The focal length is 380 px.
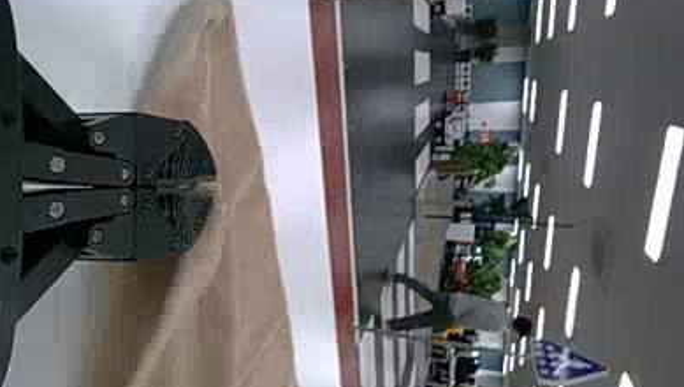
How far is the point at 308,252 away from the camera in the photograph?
1.958 feet

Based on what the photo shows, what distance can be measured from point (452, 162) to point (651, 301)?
5242mm

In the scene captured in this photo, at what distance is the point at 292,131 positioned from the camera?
53.0cm

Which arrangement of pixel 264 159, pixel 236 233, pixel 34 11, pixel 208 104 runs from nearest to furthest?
pixel 34 11 → pixel 208 104 → pixel 236 233 → pixel 264 159

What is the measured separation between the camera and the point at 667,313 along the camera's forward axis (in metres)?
3.35

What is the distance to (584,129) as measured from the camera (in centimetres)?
610.6

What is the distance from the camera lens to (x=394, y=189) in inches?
203.21

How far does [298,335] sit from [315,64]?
7.499ft

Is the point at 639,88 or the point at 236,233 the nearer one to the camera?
the point at 236,233

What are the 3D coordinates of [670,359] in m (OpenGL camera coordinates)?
(2.826, -1.430, -3.278)

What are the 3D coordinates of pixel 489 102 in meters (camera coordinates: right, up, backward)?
(5.175, 3.180, -13.269)

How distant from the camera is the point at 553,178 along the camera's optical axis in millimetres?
8342

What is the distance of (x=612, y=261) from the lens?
4651 millimetres

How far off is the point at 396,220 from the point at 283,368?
495.2 cm

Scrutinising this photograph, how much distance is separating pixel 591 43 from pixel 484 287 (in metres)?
6.78

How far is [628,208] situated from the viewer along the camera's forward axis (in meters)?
4.25

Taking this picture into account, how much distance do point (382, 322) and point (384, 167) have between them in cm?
193.5

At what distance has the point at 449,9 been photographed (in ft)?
26.26

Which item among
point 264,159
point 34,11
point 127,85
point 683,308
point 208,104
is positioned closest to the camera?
point 34,11

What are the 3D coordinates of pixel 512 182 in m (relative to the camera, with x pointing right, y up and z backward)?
(5.698, 0.385, -12.702)

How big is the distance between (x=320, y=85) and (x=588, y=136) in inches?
201.10

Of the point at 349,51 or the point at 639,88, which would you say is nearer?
the point at 349,51

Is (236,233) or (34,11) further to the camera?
(236,233)
